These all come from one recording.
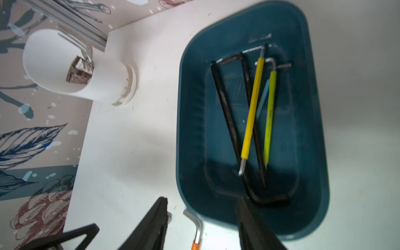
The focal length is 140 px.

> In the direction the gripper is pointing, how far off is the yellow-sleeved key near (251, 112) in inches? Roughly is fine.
5 inches
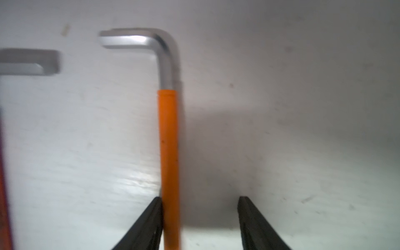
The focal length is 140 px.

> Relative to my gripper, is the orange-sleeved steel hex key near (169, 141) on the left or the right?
Left
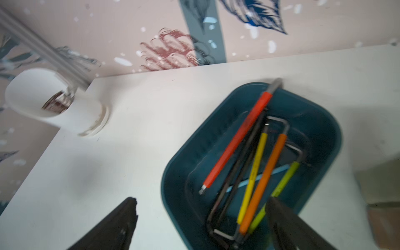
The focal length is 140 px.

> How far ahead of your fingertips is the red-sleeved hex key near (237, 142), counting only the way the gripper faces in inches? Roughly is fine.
5 inches
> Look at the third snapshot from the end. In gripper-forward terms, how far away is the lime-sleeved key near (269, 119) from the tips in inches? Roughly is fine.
5 inches
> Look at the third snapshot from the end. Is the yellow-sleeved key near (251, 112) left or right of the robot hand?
Right
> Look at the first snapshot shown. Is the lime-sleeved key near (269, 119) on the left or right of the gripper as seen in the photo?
Right
